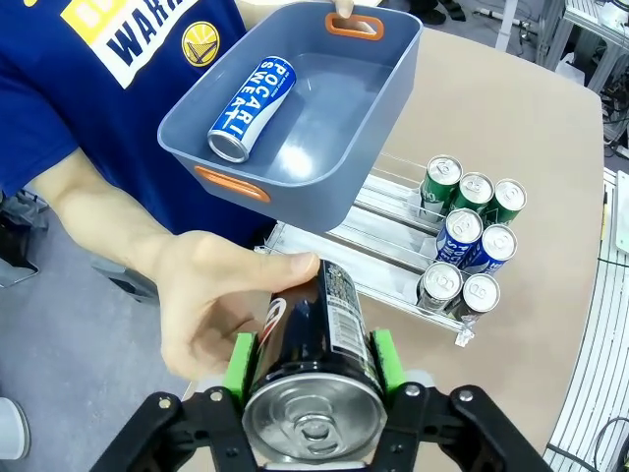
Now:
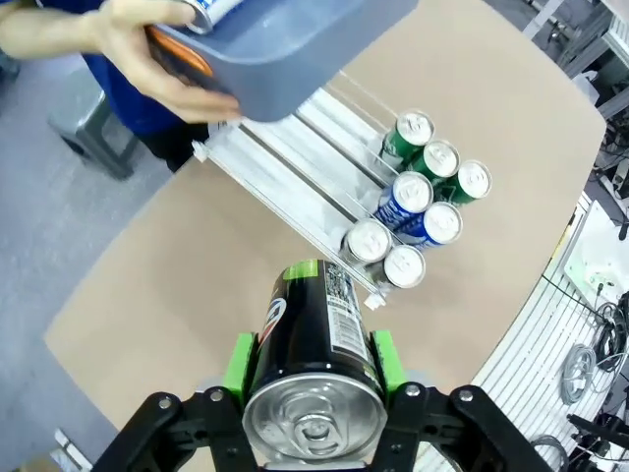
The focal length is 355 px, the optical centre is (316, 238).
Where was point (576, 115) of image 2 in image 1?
[571, 102]
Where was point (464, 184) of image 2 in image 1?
[504, 202]
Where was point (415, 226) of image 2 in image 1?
[476, 255]
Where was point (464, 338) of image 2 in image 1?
[552, 341]
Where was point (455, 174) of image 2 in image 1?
[493, 197]
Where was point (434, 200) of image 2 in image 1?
[484, 226]
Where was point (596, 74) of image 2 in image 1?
[573, 54]
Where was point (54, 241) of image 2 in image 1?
[128, 378]
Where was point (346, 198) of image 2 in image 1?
[407, 253]
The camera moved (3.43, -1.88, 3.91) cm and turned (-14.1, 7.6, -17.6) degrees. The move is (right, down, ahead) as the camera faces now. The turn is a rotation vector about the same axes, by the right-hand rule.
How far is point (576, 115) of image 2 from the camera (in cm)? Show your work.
Same point in image 1: (571, 102)
Lens distortion: too large to triangulate
Depth ~ 63.9 cm
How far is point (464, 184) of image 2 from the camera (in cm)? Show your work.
Same point in image 1: (504, 202)
Lens distortion: too large to triangulate
Depth ~ 42.6 cm
